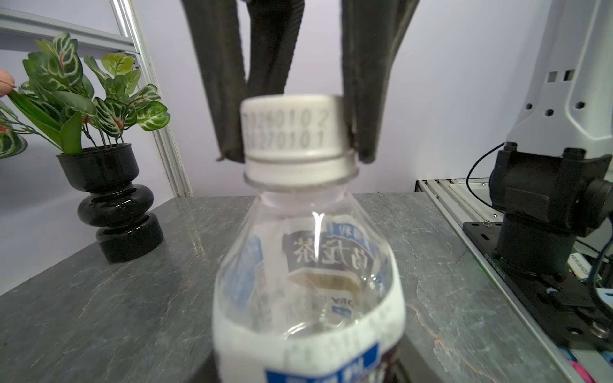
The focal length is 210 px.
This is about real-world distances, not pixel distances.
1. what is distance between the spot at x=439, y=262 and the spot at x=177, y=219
532 mm
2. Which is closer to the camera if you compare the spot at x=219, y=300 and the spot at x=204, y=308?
the spot at x=219, y=300
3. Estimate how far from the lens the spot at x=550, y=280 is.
240 mm
